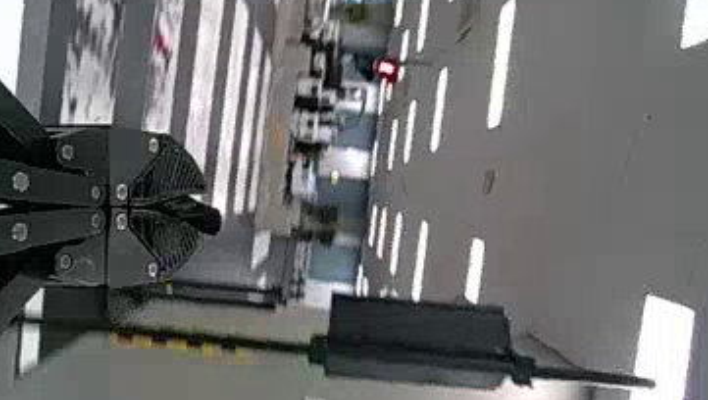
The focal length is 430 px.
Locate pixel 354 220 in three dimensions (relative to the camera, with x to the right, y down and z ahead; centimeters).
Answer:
(-2.0, 67.2, 1378.5)

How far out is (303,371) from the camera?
227.3 cm

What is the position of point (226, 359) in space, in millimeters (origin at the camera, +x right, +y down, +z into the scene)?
(-689, 863, 2242)

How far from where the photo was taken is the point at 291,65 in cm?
655.3

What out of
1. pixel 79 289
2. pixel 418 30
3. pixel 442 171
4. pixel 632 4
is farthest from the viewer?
pixel 418 30

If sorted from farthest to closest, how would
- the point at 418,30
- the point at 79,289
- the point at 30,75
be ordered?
1. the point at 418,30
2. the point at 79,289
3. the point at 30,75

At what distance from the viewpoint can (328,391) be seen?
227.8 centimetres

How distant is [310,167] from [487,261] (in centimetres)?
579.2

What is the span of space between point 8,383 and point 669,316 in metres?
2.73

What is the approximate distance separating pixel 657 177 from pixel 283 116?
583.0 centimetres

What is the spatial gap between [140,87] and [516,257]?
3.00 meters

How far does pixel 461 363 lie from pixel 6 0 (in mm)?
1599

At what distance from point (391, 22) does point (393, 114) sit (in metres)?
3.79

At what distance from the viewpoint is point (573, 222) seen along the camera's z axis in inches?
109.41

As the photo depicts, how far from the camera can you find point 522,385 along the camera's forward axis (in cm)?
158.8

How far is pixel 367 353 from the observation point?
1.55 metres

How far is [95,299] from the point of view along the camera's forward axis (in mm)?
2061

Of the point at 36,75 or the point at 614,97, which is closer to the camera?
the point at 36,75

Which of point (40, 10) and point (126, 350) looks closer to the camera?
point (40, 10)

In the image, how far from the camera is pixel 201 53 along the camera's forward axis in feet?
10.42

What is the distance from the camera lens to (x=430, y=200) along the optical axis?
21.379 ft

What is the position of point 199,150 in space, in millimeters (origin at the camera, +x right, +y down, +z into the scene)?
(-1260, -406, 3398)

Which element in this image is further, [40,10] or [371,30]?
[371,30]
